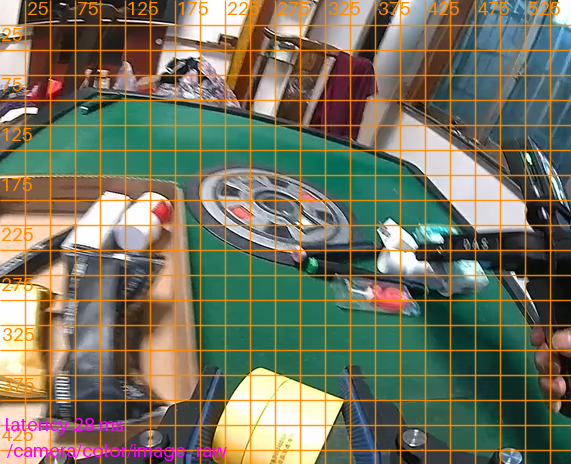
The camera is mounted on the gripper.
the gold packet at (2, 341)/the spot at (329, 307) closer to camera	the gold packet at (2, 341)
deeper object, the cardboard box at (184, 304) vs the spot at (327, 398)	the cardboard box at (184, 304)
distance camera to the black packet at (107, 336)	146 millimetres
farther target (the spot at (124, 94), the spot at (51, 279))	the spot at (124, 94)
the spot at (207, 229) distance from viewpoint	325 millimetres
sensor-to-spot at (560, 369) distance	161 millimetres
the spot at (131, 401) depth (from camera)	133 millimetres
